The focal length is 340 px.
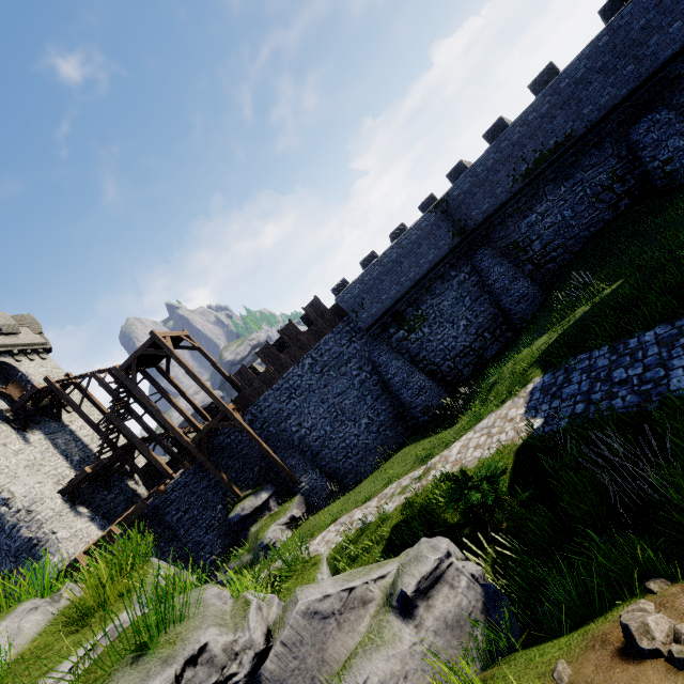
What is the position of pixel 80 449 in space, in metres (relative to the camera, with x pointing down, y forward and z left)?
(7.09, 22.58, 17.25)

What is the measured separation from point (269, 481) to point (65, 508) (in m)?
10.7

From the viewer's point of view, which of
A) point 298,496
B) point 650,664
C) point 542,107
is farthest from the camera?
point 298,496

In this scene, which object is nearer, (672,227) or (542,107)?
(672,227)

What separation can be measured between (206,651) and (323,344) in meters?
17.8

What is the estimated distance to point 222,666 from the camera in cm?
304

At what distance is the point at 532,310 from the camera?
61.5ft

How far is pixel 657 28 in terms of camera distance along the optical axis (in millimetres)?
12664

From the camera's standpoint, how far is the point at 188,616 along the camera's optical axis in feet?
11.5

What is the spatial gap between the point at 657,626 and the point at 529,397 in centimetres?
810

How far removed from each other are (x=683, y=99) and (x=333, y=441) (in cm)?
2227

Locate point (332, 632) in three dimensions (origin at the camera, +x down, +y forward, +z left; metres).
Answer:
(3.27, 3.86, 0.10)

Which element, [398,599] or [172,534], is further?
[172,534]

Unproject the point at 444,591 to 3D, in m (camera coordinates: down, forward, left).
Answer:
(2.81, 3.85, -1.15)

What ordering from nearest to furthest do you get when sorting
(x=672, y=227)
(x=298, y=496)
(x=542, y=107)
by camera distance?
(x=672, y=227)
(x=542, y=107)
(x=298, y=496)

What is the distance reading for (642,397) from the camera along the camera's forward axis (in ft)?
22.1

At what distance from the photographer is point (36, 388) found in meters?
20.2

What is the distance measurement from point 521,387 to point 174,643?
1047 centimetres

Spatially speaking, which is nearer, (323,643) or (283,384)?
(323,643)

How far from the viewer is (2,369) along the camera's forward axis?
23.1m

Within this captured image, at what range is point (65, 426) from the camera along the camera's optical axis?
904 inches

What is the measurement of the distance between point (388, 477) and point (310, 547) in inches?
166

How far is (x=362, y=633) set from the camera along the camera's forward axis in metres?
3.93
